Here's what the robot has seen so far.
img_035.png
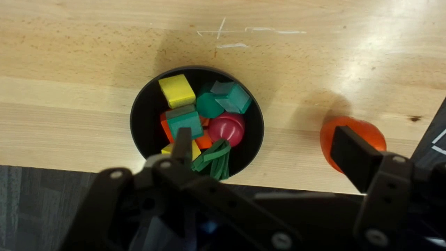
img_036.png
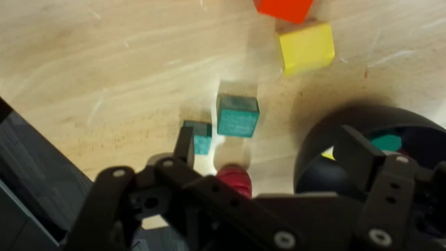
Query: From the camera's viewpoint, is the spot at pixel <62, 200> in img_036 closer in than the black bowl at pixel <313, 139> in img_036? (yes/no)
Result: No.
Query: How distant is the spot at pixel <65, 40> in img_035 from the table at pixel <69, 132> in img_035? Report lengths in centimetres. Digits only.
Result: 14.9
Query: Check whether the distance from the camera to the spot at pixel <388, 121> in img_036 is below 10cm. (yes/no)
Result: No.
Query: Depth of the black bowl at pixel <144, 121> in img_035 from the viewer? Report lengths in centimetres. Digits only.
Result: 34.5
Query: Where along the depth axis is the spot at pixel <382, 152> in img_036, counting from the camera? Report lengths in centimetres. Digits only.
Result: 12.1
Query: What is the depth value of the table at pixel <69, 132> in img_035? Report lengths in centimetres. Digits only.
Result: 41.5
